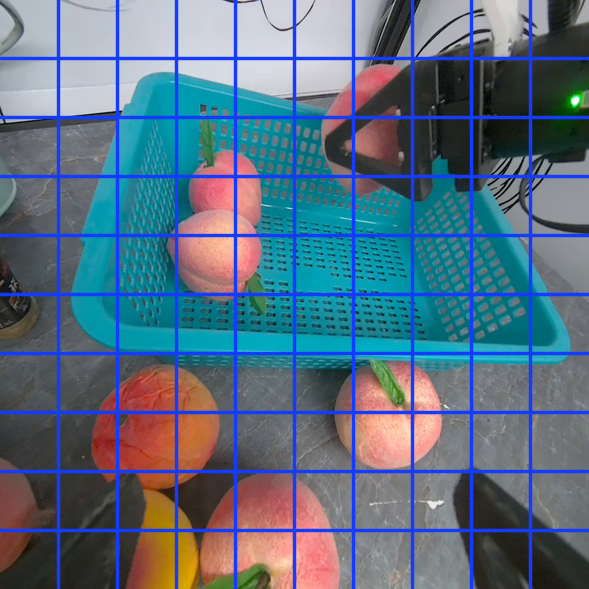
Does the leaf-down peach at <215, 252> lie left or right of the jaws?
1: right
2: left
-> 2
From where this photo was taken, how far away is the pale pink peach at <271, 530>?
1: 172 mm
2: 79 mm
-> 1
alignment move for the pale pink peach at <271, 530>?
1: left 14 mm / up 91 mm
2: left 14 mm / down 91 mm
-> 2
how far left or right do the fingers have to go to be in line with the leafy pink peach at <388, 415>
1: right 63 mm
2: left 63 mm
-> 1
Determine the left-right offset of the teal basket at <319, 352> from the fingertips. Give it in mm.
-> right 13 mm
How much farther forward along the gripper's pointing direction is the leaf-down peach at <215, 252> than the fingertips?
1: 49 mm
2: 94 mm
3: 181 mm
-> 3
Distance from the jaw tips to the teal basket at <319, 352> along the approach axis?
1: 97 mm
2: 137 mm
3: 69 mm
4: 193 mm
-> 1
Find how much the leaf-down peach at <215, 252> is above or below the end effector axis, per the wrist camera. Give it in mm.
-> up 2 mm
